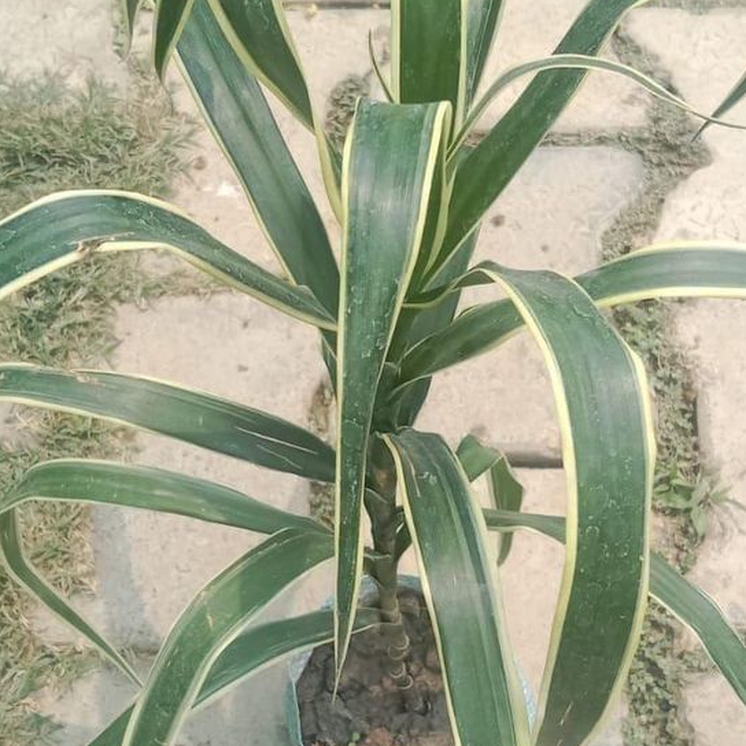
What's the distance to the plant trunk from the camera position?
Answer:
997 mm
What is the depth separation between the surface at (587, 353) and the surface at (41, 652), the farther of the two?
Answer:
468 mm
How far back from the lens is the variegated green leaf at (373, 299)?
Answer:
757 mm
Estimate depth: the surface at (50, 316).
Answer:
1356 mm
